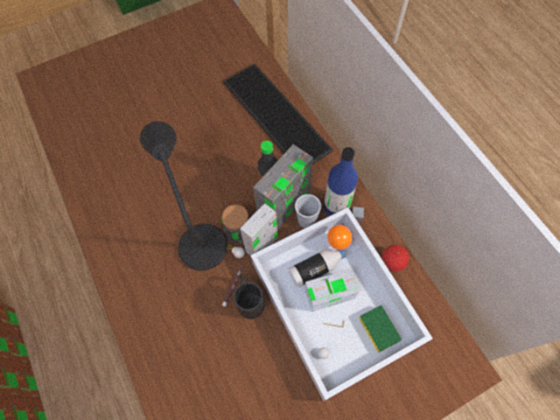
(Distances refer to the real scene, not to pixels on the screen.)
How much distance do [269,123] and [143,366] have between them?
2.630 ft

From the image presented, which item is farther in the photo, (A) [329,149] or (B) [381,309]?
(A) [329,149]

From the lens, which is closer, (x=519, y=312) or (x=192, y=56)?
(x=519, y=312)

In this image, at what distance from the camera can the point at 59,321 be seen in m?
2.145

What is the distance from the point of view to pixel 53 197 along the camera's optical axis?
7.948 ft

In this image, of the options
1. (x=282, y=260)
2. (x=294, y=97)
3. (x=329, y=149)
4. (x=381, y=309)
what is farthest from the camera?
(x=294, y=97)

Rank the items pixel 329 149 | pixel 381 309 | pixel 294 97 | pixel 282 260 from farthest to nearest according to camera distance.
pixel 294 97 > pixel 329 149 > pixel 282 260 > pixel 381 309

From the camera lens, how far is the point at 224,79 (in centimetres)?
156.8

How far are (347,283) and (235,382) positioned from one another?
37.9 centimetres

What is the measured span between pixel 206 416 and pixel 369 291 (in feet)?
1.716

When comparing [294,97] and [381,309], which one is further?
[294,97]

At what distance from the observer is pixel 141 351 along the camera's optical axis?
3.913 ft

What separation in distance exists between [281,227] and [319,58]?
0.923 meters

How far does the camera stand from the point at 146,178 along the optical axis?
141.0 centimetres

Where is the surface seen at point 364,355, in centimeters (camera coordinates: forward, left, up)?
(117.4, -21.6, -37.3)

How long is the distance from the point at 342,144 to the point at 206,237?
1.041m

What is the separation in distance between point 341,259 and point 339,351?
24.9 centimetres

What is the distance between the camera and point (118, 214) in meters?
1.359

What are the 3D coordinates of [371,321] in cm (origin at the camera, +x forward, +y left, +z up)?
(118.0, -23.5, -28.7)

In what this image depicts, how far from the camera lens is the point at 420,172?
5.249ft

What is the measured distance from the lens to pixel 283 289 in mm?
1252

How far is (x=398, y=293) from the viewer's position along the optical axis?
116.8cm

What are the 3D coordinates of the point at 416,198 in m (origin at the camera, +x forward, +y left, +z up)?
(1.714, -0.509, 0.044)
